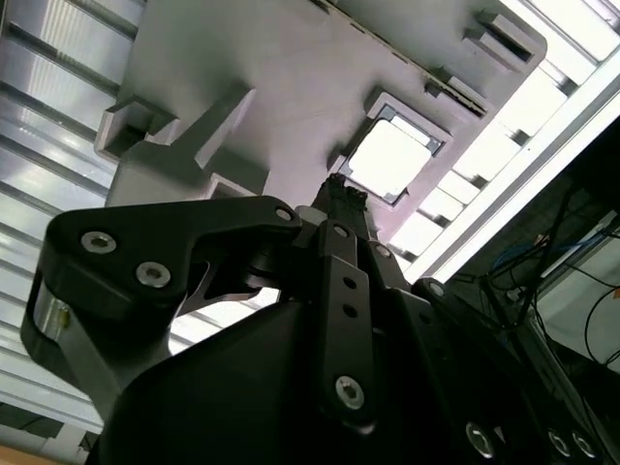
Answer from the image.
What's the depth of the point at (411, 66) in this frame?
About 23.5 cm
What's the distance from my viewpoint to the point at (581, 225)?
About 118.0 cm
Tell me the distance between the camera and the point at (496, 235).
About 127.3 cm
Give me the depth of the point at (512, 255).
About 126.3 cm
How far off is the point at (418, 307) from whoever took this picture?
About 9.7 cm
Is the point at (344, 360) less than 3.2 cm from the camera? (yes/no)
No
distance camera the point at (94, 265)
About 6.9 cm
